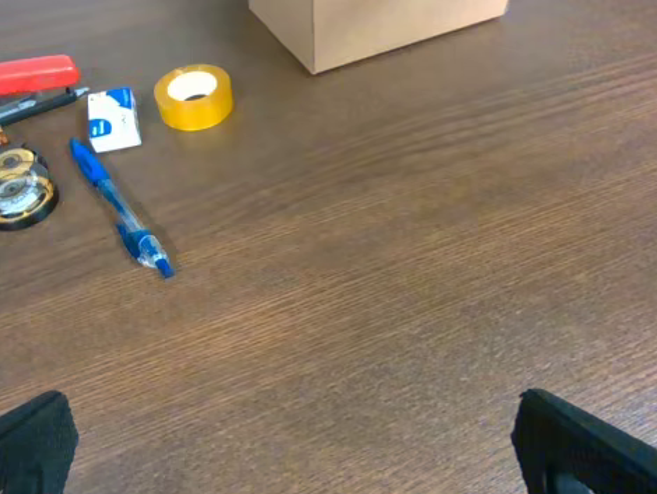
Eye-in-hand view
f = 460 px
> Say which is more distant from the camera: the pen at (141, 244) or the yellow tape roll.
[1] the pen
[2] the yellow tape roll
2
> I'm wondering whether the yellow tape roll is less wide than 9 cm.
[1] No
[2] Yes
2
